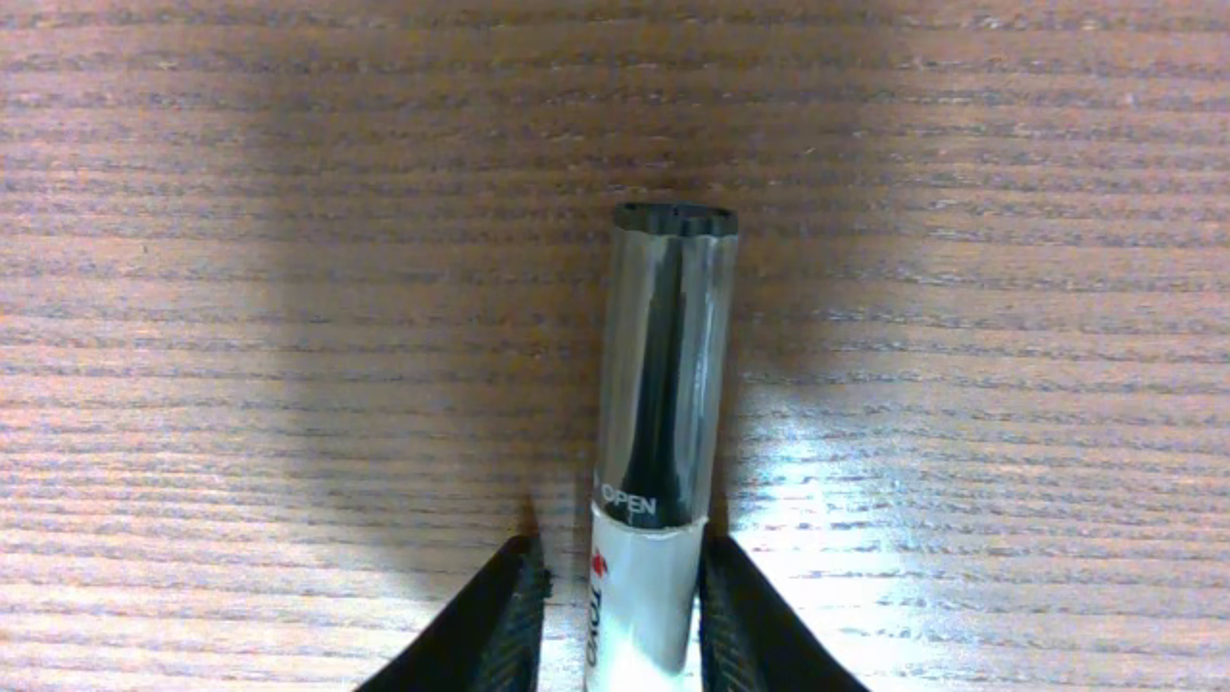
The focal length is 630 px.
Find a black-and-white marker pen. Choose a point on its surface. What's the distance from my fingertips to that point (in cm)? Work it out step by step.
Where the fingertips would meet: pixel (613, 567), depth ≈ 9.5 cm
Black-and-white marker pen: pixel (677, 239), depth ≈ 7.0 cm
Ahead = object depth - fingertip depth = 7.0 - 9.5 = -2.5 cm
Right of the fingertips ≈ 0.7 cm
Down from the fingertips ≈ -4.6 cm
Total distance = √(ahead² + right² + down²) = √((-2.5)² + 0.7² + (-4.6)²) = 5.3 cm
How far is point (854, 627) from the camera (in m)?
0.10
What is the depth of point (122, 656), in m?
0.10
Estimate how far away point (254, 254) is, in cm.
8.1
